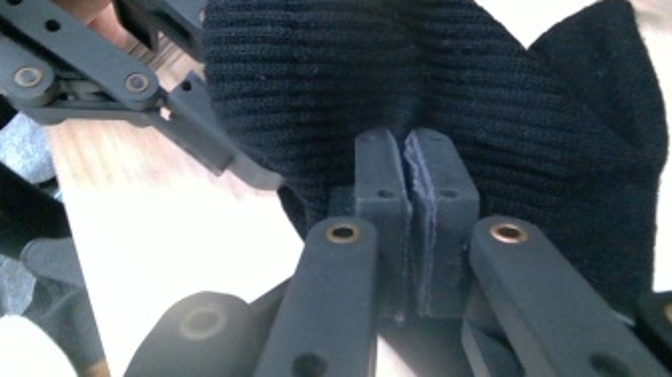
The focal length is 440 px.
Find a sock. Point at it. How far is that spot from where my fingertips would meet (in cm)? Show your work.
Where the fingertips would meet: pixel (394, 160), depth: about 11.2 cm
Sock: pixel (350, 51), depth: about 8.6 cm
Forward = object depth - fingertip depth = 8.6 - 11.2 = -2.6 cm
Right of the fingertips: about -1.1 cm
Down from the fingertips: about -2.3 cm
Total distance = sqrt(forward^2 + right^2 + down^2) = sqrt((-2.6)^2 + (-1.1)^2 + (-2.3)^2) = 3.6 cm
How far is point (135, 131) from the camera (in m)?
0.18
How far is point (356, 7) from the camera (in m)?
0.08
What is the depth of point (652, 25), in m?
0.11
